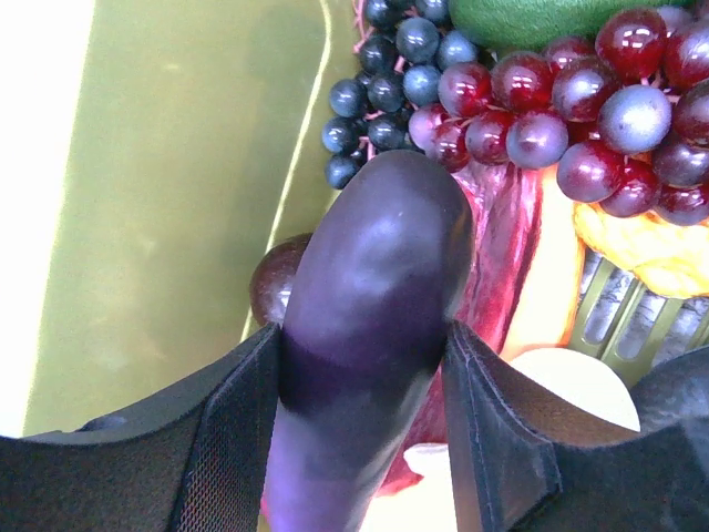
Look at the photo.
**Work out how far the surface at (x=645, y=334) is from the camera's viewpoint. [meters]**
Approximately 0.210 m.

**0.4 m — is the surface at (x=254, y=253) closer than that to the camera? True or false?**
True.

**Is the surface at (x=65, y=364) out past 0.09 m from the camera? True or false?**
True.

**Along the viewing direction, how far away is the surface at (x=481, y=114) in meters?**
Approximately 0.179 m.

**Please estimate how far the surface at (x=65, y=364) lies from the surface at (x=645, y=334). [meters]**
Approximately 0.246 m.

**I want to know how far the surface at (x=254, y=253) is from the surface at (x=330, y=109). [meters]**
Approximately 0.084 m.

